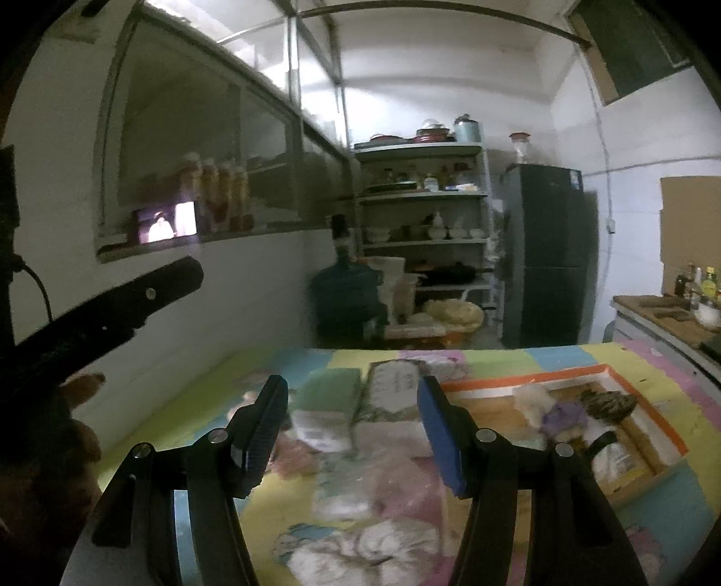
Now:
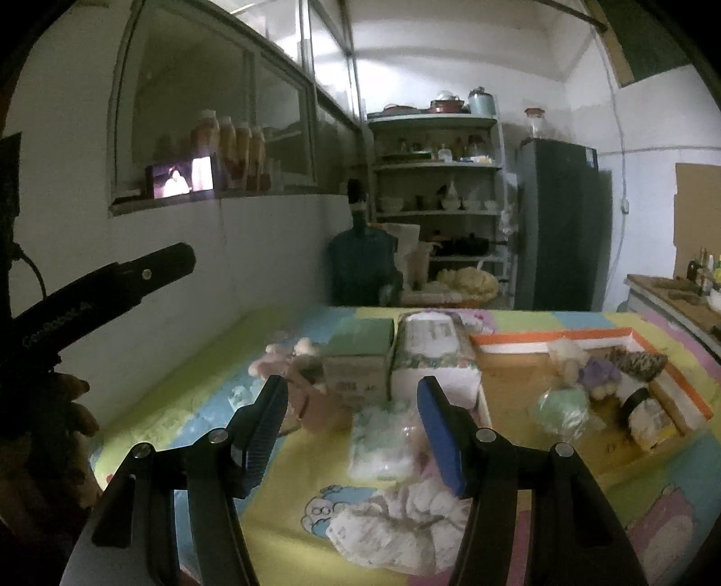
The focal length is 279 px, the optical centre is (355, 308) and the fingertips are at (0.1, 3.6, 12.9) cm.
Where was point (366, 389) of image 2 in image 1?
[331, 438]
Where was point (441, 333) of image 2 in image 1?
[405, 385]
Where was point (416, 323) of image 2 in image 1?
[382, 375]
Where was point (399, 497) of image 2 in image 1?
[353, 538]
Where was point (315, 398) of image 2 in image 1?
[285, 445]
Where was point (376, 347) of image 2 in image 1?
[340, 401]
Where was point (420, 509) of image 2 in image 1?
[371, 549]
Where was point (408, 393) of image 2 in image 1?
[370, 443]
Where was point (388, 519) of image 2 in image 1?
[342, 556]
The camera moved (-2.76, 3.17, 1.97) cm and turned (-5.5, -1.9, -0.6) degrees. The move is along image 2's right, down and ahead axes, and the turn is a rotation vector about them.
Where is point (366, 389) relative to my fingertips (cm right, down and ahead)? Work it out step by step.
Match in image 1: (331, 438)
Lens distortion: too large to triangulate
Depth ≈ 26.7 cm
Right of the camera ≈ 1.1 cm
Down from the camera ≈ 8.0 cm
Offset = (right, down, depth) − fingertips = (1.1, 8.0, 26.7) − (0.1, 3.6, 12.9) = (1.0, 4.4, 13.8) cm
Is that point where the fingertips would close? no
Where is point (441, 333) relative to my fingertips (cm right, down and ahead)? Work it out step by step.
Match in image 1: (405, 385)
Lens distortion: too large to triangulate
Depth ≈ 29.3 cm
Right of the camera ≈ 9.5 cm
Down from the camera ≈ 2.8 cm
Offset = (right, down, depth) − fingertips = (9.5, 2.8, 29.3) − (0.1, 3.6, 12.9) = (9.4, -0.8, 16.4) cm
Is that point where the fingertips would close? no
